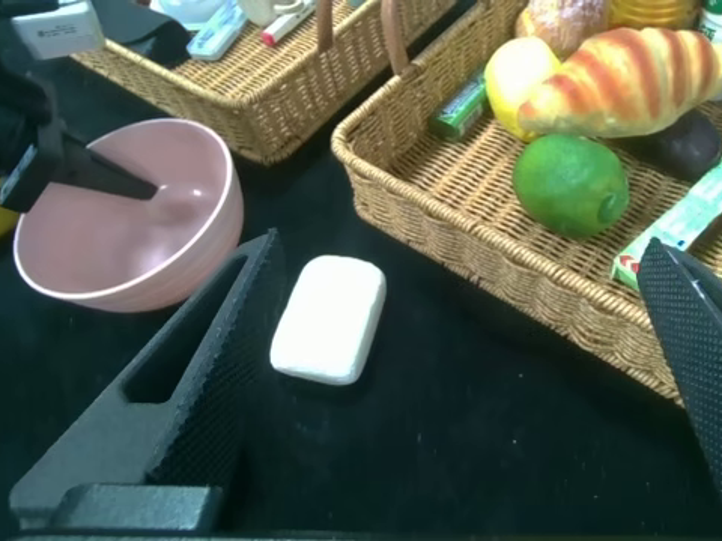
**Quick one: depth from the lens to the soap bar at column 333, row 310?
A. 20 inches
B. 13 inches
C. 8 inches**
B

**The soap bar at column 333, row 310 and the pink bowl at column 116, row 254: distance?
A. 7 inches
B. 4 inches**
A

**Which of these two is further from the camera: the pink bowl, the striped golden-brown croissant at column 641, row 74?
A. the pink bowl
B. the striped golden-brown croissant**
A

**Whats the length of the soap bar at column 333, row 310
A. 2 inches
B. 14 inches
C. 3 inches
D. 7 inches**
C

